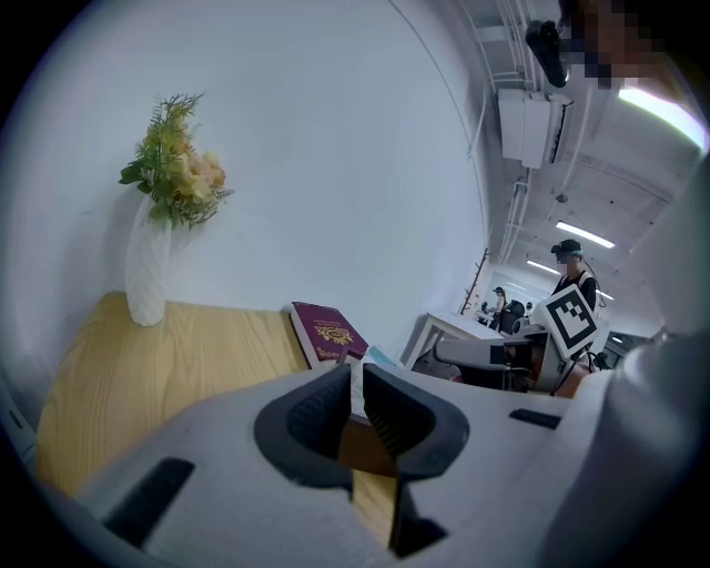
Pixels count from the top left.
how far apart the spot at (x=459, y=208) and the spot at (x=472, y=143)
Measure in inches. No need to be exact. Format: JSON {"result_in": 23}
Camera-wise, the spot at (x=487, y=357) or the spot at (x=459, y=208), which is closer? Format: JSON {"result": "spot at (x=487, y=357)"}
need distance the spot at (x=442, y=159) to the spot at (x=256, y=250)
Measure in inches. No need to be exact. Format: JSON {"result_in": 39}
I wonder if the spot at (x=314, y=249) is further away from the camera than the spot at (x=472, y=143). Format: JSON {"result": false}
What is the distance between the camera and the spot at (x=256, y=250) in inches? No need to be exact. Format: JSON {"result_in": 14}
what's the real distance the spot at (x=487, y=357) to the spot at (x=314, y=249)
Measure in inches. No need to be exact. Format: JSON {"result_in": 17}
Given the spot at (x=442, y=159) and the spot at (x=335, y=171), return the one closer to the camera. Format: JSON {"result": "spot at (x=335, y=171)"}
